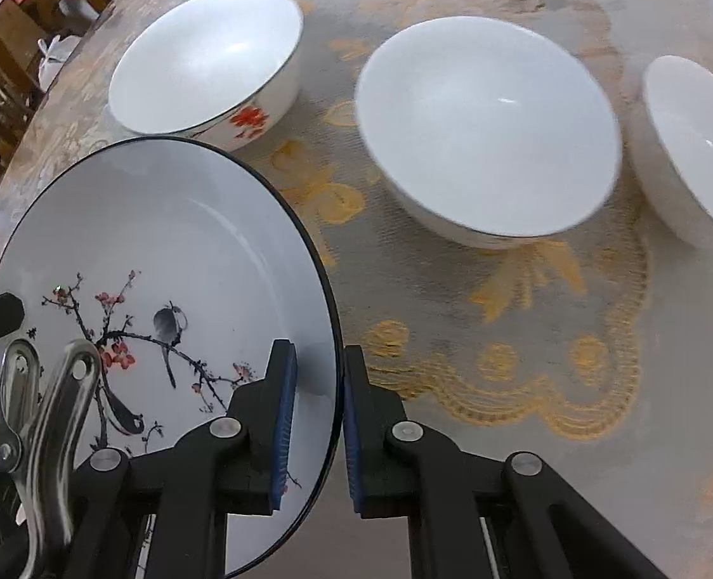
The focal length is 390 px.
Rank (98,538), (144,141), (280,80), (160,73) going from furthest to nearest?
(160,73), (280,80), (144,141), (98,538)

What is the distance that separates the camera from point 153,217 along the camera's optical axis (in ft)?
0.477

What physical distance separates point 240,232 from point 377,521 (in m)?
0.158

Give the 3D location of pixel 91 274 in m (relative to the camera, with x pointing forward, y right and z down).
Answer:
(0.150, -0.121, -0.004)

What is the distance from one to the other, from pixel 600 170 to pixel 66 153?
38.5cm

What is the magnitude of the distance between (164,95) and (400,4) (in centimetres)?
20.0

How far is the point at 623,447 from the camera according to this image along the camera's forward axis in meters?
0.171

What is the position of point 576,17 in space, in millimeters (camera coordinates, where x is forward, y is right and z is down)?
(237, 200, -227)

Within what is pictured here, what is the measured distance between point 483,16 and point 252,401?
1.029 ft

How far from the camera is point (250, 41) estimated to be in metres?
0.217

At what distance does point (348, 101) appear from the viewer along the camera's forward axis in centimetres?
23.4

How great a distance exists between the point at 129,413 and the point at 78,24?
1789 mm

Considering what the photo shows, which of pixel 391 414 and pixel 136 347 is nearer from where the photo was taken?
pixel 391 414

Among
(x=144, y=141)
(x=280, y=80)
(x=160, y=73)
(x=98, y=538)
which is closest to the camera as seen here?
(x=98, y=538)

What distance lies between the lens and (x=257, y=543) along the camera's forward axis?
0.109 metres

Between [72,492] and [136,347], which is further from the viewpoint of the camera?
[136,347]

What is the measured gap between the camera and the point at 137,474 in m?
0.065

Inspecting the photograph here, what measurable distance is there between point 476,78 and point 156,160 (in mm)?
166

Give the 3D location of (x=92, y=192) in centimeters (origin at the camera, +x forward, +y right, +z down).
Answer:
(14.1, -11.6, -4.1)

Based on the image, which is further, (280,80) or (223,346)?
(280,80)

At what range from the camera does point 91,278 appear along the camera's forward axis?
15.0 cm

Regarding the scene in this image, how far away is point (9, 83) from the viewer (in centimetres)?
52.0

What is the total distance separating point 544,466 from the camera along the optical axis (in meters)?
0.070
